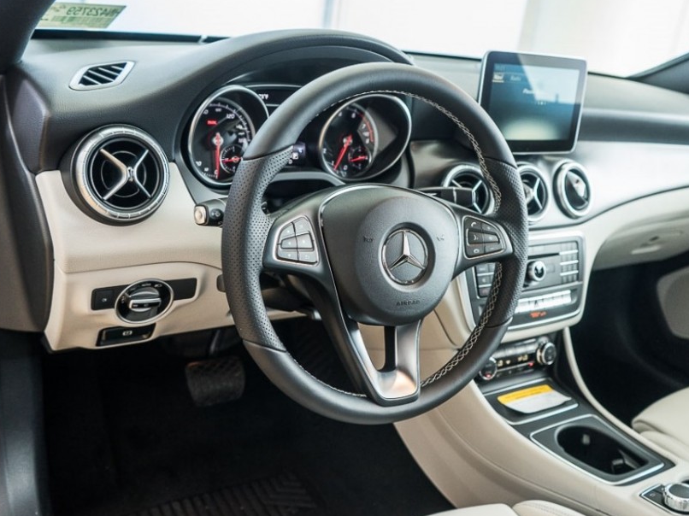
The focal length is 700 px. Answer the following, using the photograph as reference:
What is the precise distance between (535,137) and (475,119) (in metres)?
0.58

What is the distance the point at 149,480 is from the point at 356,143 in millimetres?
966

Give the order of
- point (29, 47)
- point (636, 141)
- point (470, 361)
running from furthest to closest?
point (636, 141), point (29, 47), point (470, 361)

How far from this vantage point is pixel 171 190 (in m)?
1.17

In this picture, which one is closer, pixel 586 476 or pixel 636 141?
pixel 586 476

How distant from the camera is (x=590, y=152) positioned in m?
1.75

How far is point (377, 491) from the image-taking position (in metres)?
1.74

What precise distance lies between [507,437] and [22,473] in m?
0.96

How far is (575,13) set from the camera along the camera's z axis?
339 cm

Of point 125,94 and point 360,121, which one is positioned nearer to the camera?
point 125,94

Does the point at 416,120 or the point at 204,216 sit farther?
the point at 416,120

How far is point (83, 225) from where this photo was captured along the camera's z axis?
1.11 meters

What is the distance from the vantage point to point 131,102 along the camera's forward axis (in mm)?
1115

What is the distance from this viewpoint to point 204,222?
1110mm

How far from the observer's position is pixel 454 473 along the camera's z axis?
63.5 inches

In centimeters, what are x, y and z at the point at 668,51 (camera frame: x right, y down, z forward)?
(108, -69, 231)

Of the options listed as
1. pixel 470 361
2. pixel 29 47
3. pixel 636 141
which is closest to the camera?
pixel 470 361

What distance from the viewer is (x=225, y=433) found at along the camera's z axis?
1.87 metres

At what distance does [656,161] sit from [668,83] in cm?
55

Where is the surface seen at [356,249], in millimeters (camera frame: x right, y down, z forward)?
(17, -11, 964)

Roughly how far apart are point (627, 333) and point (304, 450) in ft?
3.69

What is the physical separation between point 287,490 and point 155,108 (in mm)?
1008

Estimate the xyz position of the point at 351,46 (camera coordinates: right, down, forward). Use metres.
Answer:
(0.01, -0.36, 1.21)
